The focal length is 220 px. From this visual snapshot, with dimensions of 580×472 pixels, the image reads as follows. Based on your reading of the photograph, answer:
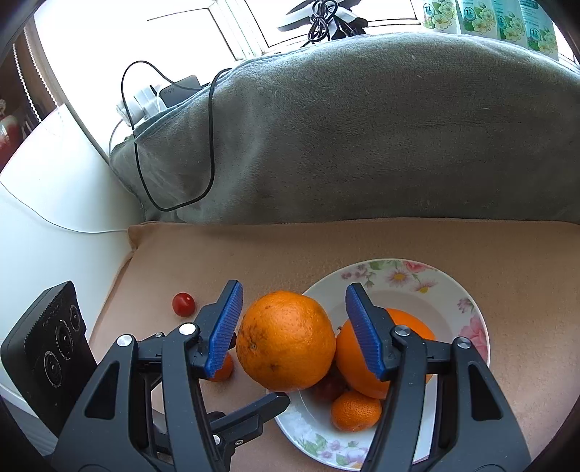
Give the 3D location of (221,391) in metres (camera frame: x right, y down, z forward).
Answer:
(-0.073, 0.169, 0.179)

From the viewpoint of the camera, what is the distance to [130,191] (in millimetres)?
390

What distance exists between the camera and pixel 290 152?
0.176 meters

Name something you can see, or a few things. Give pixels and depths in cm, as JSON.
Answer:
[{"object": "grey blanket", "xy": [363, 127], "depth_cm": 14.4}, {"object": "small mandarin", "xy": [355, 410], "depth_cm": 10.9}, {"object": "large orange", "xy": [286, 341], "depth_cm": 11.1}, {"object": "floral plate", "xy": [468, 309], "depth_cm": 12.3}, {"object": "tabltop", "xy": [363, 243], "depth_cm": 22.3}]

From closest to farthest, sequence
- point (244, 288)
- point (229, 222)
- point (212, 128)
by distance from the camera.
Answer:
point (212, 128) < point (244, 288) < point (229, 222)

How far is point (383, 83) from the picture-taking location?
0.114m

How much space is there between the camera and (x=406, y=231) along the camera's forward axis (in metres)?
0.207

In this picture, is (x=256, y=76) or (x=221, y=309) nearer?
(x=221, y=309)

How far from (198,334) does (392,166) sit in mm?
173

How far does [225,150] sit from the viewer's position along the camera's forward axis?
21.2cm

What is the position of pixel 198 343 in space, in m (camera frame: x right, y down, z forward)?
(-0.035, 0.042, 0.070)

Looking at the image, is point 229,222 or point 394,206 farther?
point 229,222

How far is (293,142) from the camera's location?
16.8 cm

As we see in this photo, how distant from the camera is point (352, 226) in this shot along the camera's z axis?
0.235 m

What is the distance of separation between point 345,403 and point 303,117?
0.208 meters

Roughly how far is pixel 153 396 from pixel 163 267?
0.220 meters

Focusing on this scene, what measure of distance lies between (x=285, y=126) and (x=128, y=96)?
27.1 cm

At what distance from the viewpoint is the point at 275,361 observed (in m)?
0.108
